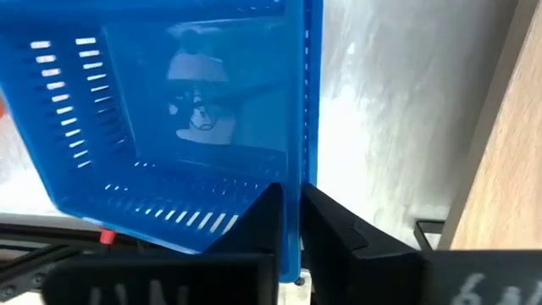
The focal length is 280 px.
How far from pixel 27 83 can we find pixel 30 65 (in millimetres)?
10

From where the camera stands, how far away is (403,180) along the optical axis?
0.650 feet

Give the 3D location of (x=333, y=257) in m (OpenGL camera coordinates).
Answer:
(0.016, -0.026, -0.067)

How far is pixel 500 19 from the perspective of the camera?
152 millimetres

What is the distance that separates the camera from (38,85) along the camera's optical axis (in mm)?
159

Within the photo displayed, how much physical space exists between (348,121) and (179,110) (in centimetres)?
11.8

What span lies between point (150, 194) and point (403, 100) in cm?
17.8

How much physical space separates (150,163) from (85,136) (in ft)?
0.156

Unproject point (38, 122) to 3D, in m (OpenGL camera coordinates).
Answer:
(-0.136, 0.018, -0.162)

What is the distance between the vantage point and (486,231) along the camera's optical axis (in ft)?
0.527

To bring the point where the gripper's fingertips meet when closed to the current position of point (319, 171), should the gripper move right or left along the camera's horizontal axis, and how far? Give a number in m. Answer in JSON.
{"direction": "right", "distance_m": 0.027}

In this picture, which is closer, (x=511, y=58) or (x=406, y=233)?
(x=511, y=58)

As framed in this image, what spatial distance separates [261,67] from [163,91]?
74mm

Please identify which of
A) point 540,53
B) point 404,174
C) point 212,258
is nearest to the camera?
point 212,258

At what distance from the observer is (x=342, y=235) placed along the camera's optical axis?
2.54 inches

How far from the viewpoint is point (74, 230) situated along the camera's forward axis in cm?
26.5

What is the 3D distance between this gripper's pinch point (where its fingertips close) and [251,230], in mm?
44

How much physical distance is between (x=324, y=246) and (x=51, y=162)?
0.182 m

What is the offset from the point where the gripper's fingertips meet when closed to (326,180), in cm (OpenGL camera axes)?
(3.2, -0.2, -9.7)

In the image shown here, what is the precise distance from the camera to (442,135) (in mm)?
182

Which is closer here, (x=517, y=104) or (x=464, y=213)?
(x=517, y=104)

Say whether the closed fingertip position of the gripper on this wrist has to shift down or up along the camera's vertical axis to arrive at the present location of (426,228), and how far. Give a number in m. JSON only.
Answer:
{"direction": "down", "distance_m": 0.040}

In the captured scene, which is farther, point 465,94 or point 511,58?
point 465,94

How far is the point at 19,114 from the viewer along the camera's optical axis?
15.2 cm

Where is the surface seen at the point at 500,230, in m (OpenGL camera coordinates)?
(0.135, -0.046, -0.160)

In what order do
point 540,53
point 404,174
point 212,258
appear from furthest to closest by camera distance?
1. point 404,174
2. point 540,53
3. point 212,258

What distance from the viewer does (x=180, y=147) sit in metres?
0.207
